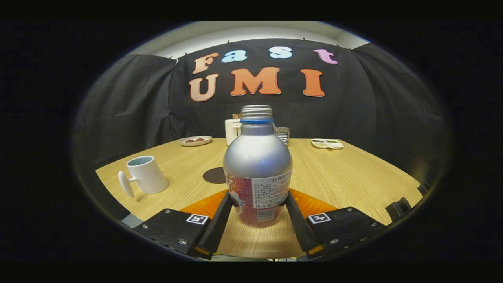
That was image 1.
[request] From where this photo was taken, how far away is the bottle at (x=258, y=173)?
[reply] About 9.7cm.
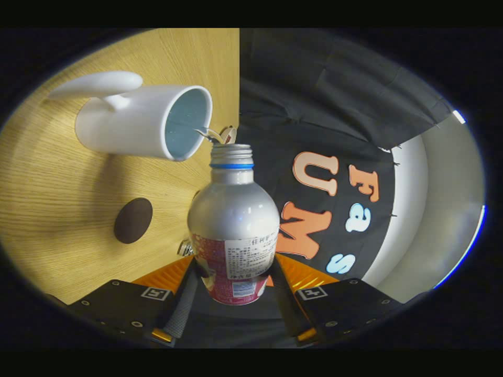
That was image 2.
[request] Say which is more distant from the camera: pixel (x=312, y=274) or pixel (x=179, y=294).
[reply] Pixel (x=312, y=274).
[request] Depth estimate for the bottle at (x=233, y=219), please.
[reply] About 9.4cm.
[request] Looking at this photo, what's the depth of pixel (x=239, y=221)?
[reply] About 9.5cm.
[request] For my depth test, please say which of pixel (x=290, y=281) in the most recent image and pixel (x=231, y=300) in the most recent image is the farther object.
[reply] Pixel (x=231, y=300) in the most recent image.
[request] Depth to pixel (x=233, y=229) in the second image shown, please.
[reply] About 9.4cm.
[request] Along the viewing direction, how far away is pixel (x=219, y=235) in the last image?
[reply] About 9.4cm.
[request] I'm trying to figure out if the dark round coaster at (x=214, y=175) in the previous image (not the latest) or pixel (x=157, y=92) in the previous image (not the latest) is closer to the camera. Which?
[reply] The dark round coaster at (x=214, y=175) in the previous image (not the latest).
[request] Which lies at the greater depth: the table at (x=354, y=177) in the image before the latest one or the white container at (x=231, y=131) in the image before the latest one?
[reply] The white container.
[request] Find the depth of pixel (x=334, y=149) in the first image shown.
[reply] About 53.7cm.
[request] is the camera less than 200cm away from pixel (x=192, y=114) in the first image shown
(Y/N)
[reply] Y.
